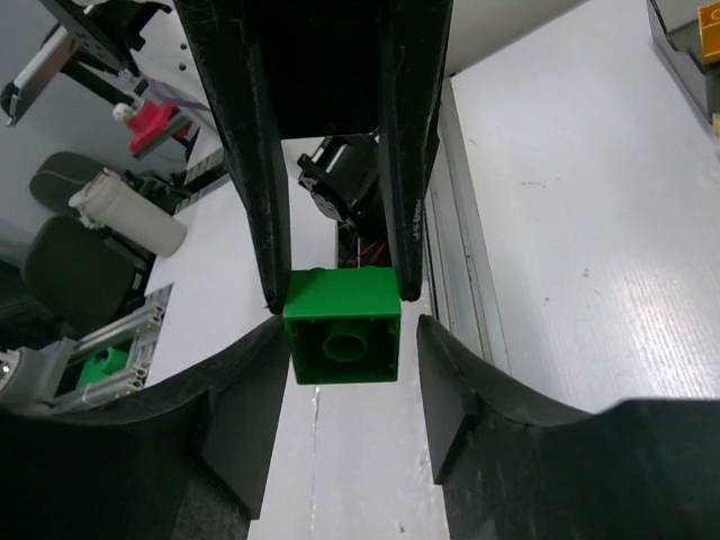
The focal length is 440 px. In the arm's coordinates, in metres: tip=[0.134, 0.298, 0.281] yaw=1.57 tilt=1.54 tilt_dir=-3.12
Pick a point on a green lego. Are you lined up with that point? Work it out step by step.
Green lego: pixel (340, 297)
Where the gripper would land if it went straight down: (352, 323)
Gap right in the image ≈ 0.011 m, ignoring height (the point only appears left of the landing spot because of the viewpoint)
Gap up in the image ≈ -0.005 m, ignoring height (the point only appears above the landing spot because of the viewpoint)
Image right, in the arm's axes = (cos(yaw), sin(yaw)) = (cos(1.57), sin(1.57)) = (0.001, 1.000)
Image up, in the arm's axes = (-sin(yaw), cos(yaw)) = (-1.000, 0.001)
Move = gap right × image right + gap up × image up = 0.011 × (0.001, 1.000) + (-0.005) × (-1.000, 0.001) = (0.005, 0.011) m
New position = tip + move = (0.134, 0.298) + (0.005, 0.011) = (0.139, 0.309) m
Length of the move = √(0.005² + 0.011²) = 0.012 m
Lined up (within 0.02 m)? 0.012 < 0.02, so yes
